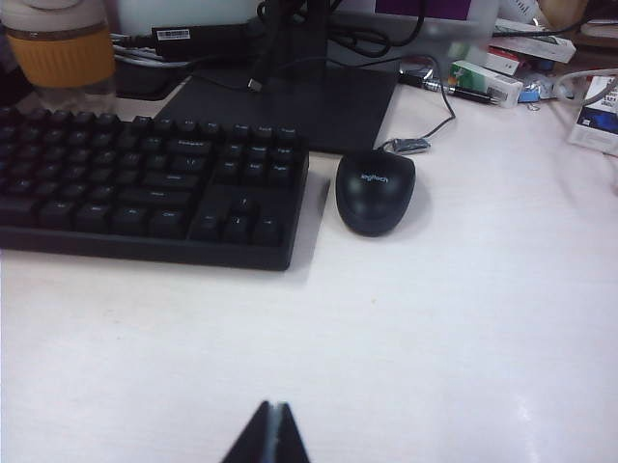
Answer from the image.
The camera sees pixel column 481, row 394 at a depth of 0.233 m.
The camera sees pixel column 225, row 434 at a depth of 0.212 m.
The camera sees pixel column 309, row 321 at a depth of 0.265 m.
The camera sees pixel column 451, row 218 at a depth of 0.352 m.
The camera sees pixel column 516, row 57 at a depth of 0.577 m.
The camera sees pixel column 256, row 372 at a depth of 0.238 m.
From the lens, pixel column 409, row 106 is about 0.521 m away.
